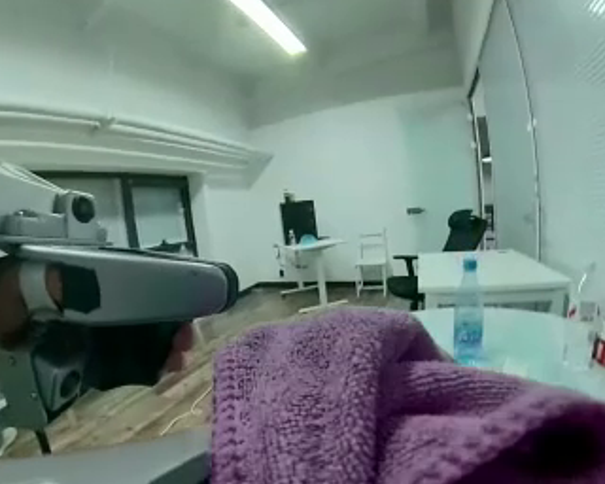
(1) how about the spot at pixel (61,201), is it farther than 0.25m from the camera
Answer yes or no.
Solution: no
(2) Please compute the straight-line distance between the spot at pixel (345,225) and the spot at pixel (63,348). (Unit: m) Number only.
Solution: 3.98
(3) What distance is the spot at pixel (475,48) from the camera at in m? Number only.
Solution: 2.14
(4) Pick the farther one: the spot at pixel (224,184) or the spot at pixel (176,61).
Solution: spot at pixel (224,184)
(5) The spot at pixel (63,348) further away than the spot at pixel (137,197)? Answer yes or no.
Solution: no
